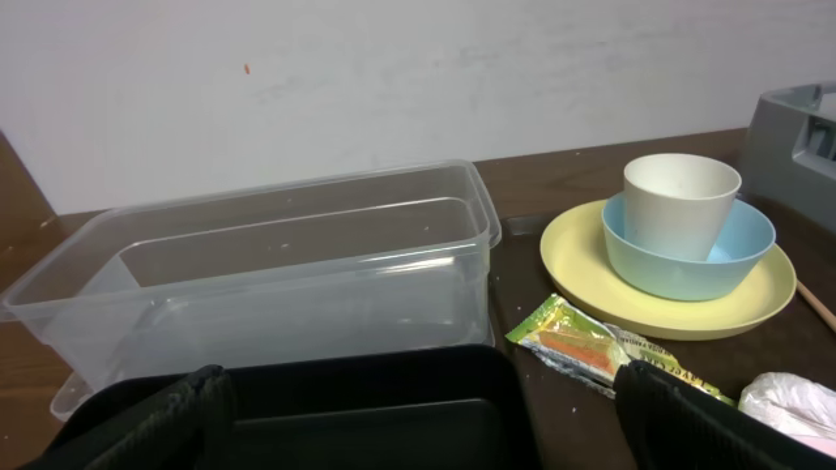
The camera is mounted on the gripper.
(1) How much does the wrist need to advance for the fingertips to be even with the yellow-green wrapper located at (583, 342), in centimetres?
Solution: Roughly 16.1 cm ahead of the tips.
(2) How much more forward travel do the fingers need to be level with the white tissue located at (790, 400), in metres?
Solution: 0.089 m forward.
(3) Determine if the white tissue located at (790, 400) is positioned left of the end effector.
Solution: no
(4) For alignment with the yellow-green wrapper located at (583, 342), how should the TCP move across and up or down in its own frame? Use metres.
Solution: Go 0.113 m right and 0.124 m down.
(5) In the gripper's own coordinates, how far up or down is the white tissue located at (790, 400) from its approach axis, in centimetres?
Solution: The gripper should go 10.2 cm down.
